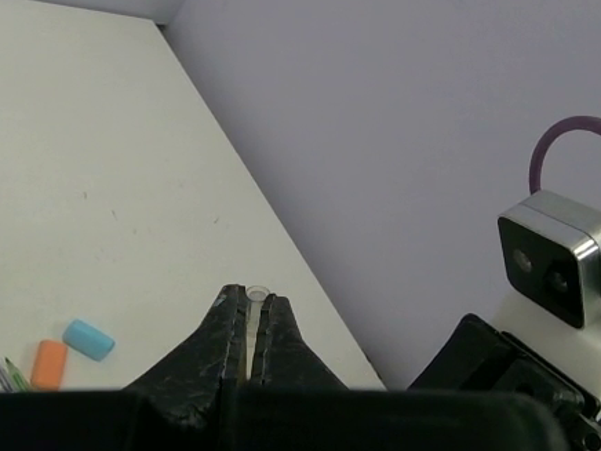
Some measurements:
point (248,104)-point (575,99) closer to camera: point (575,99)
point (400,308) observed depth (centimetres): 78
deeper object, point (14,368) vs point (345,83): point (345,83)
camera depth of point (328,229) (centimetres): 81
